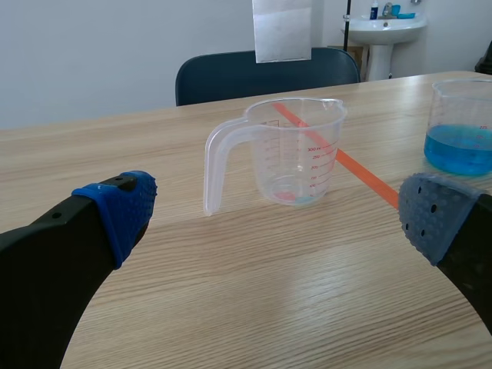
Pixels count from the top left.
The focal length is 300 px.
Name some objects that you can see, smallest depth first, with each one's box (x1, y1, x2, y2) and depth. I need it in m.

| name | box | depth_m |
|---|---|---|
| clear plastic measuring cup | [204, 98, 347, 215] | 0.249 |
| beaker with blue liquid | [424, 80, 492, 175] | 0.303 |
| orange tape strip | [273, 103, 398, 210] | 0.310 |
| dark chair | [175, 48, 361, 106] | 0.683 |
| white pedestal sink | [349, 15, 427, 81] | 1.997 |

